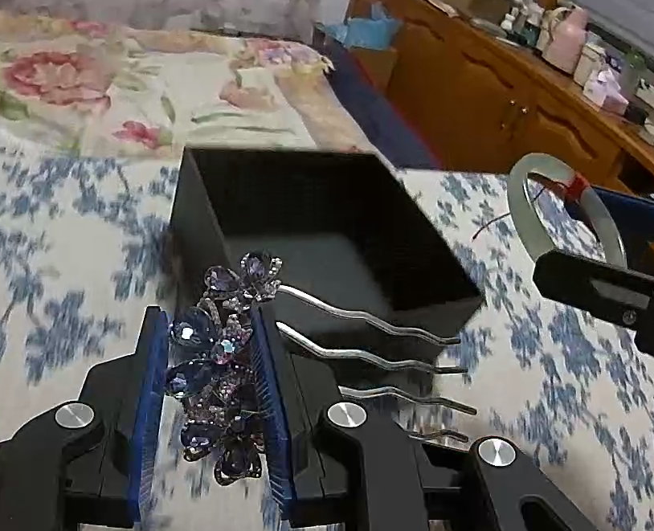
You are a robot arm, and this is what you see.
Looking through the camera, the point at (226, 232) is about 29.4 centimetres away.
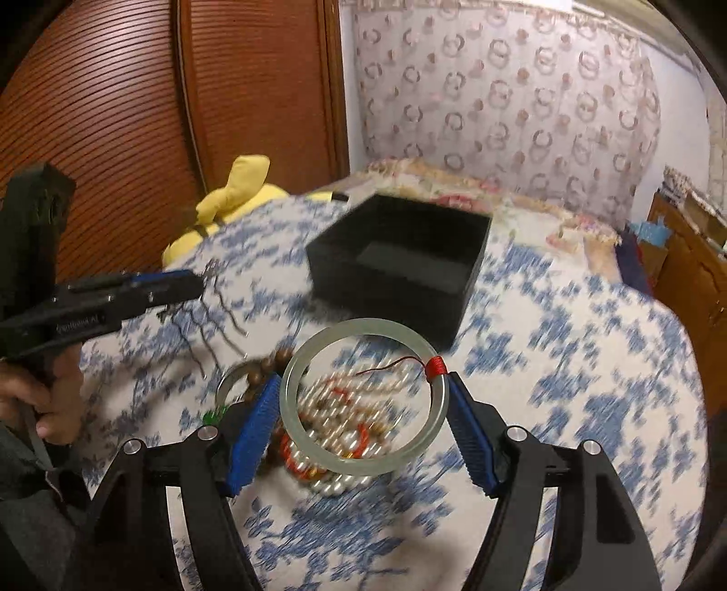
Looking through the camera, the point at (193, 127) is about 61.6 centimetres away.
